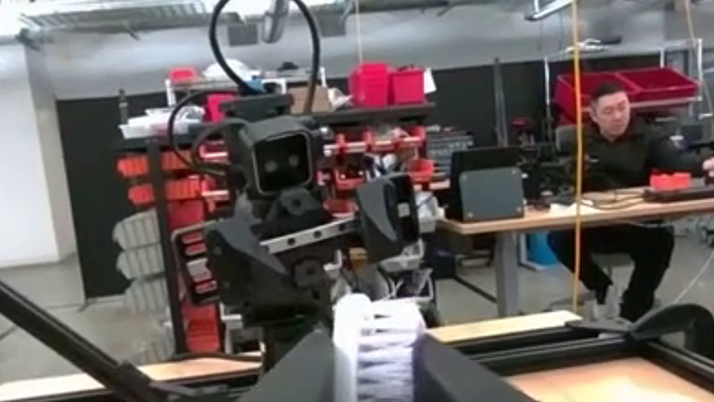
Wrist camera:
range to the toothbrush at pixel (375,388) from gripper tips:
14 millimeters
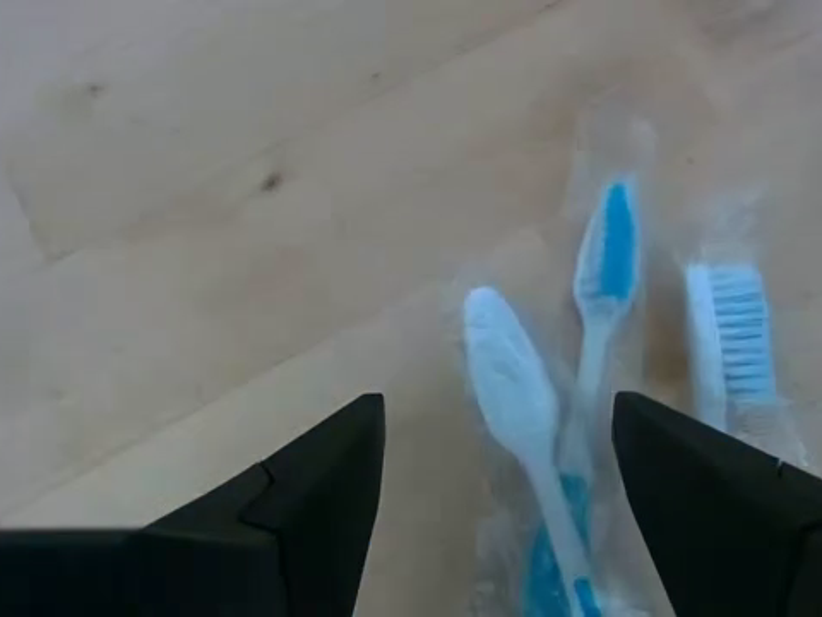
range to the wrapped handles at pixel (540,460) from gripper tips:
15 millimeters
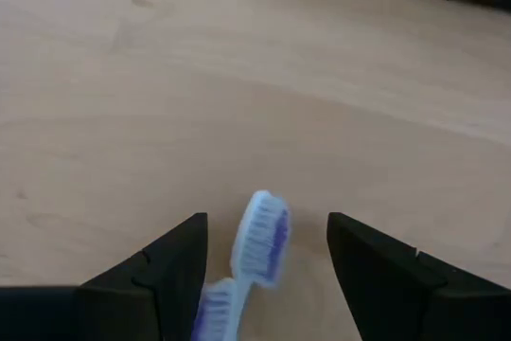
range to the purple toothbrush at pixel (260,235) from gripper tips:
7 millimeters
